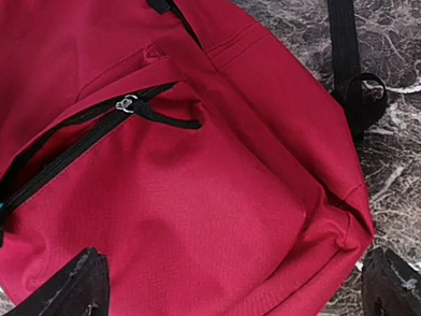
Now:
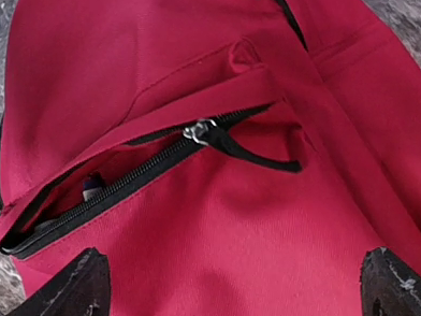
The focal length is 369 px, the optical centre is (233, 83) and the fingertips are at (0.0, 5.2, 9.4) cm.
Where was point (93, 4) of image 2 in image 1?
[39, 33]
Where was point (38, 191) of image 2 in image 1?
[10, 165]
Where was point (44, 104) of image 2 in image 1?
[5, 112]
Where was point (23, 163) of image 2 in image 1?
out of view
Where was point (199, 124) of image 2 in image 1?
[125, 99]
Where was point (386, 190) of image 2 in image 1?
[273, 142]
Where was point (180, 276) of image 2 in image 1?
[126, 218]
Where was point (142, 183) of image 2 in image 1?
[89, 144]
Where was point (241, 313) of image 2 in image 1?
[174, 240]
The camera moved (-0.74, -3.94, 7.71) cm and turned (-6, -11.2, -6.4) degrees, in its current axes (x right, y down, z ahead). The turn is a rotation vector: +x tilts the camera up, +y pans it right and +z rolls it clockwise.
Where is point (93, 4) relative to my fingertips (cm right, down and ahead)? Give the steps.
In image 1: (39, 33)
Lens distortion: too large to triangulate
Depth by eye ≈ 25.0 cm
Right of the camera ≈ -10.1 cm
Down from the camera ≈ -5.7 cm
Offset = (right, down, depth) - fingertips = (-10.1, -5.7, 25.0) - (0.0, 5.2, 9.4) = (-10.1, -10.9, 15.6) cm
If I closed now, would that point be between the fingertips? no
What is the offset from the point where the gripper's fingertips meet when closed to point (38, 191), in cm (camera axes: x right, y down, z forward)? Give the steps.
In image 1: (10, 165)
Lens distortion: noticeable, but triangulation still works here
Corrected for the turn = (10, 165) rotated by (6, 11.2, 6.4) degrees = (97, 101)
Parallax in y = 101 - 191 = -90 px
Pixels from centre = 101 - 83 = 18 px
Depth = (focal length · move down - pixels from centre · move ahead) / parallax = (369 · (-3.94) - 18 · 7.71) / (-90) = (-1453.86 - 138.78) / (-90) = -1592.64 / (-90) = 17.7 cm
Right of the camera ≈ -10.7 cm
Down from the camera ≈ 6.0 cm
Offset = (right, down, depth) - fingertips = (-10.7, 6.0, 17.7) - (0.0, 5.2, 9.4) = (-10.7, 0.8, 8.3) cm
If I closed now, would that point be between the fingertips? no
